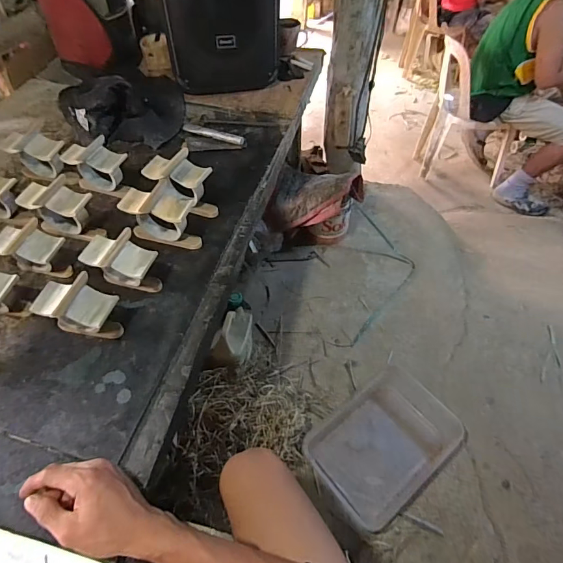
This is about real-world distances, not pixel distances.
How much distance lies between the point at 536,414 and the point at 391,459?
0.427 metres

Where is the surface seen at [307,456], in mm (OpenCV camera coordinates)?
(64, 432, 1012)

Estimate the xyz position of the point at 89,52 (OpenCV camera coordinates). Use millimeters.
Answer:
(-510, -607, 1014)

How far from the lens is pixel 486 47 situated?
6.142 feet

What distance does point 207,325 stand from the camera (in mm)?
616

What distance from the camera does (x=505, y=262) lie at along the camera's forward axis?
1.642 m

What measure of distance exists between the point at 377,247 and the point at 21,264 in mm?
1167

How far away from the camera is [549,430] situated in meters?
1.098

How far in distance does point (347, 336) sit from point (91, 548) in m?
0.984

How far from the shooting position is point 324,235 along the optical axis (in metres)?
1.488

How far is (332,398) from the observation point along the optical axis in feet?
3.776

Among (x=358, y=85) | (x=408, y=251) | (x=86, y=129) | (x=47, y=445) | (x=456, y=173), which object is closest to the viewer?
(x=47, y=445)

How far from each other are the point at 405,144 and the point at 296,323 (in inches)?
71.17

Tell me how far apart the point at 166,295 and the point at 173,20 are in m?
0.658

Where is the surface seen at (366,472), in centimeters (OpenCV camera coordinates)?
(21.4, 48.2, 104.4)

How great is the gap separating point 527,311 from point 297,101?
100.8 centimetres

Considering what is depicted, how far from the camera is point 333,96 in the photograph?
129.6cm

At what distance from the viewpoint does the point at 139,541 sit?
407 millimetres

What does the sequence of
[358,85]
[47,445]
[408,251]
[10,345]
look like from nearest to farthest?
[47,445] < [10,345] < [358,85] < [408,251]

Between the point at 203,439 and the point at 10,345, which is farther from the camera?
the point at 203,439

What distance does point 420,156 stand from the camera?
8.006 feet

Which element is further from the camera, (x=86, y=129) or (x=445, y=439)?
(x=445, y=439)

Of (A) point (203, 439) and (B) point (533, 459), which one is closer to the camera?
(A) point (203, 439)
